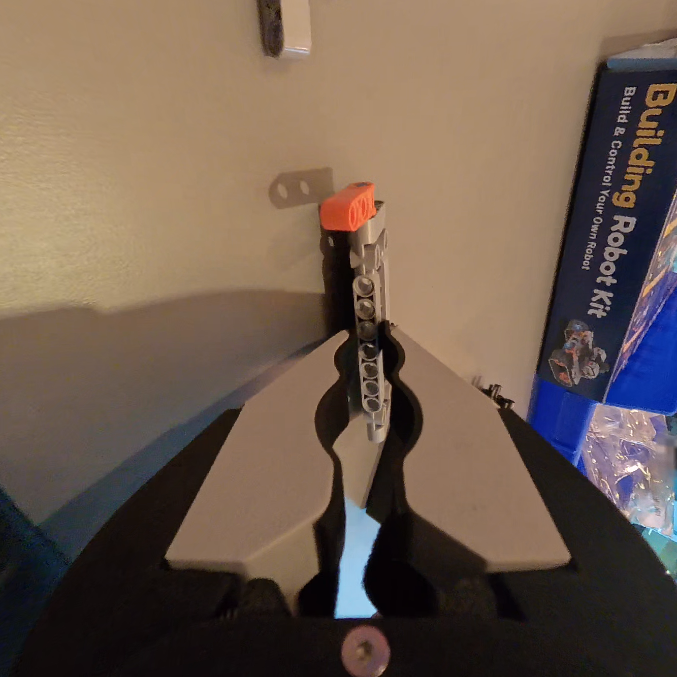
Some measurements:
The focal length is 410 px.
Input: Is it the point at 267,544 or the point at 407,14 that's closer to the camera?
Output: The point at 267,544.
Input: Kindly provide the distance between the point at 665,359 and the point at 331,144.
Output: Approx. 14.6 in.
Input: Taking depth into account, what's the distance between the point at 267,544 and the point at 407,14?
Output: Approx. 5.8 in.
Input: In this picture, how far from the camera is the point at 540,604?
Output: Approx. 2.1 in.
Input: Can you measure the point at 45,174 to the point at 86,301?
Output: Approx. 1.0 in.
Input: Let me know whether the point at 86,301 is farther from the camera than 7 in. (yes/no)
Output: No.
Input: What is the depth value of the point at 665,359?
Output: Approx. 13.4 in.
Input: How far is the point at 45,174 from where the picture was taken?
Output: Approx. 3.2 in.
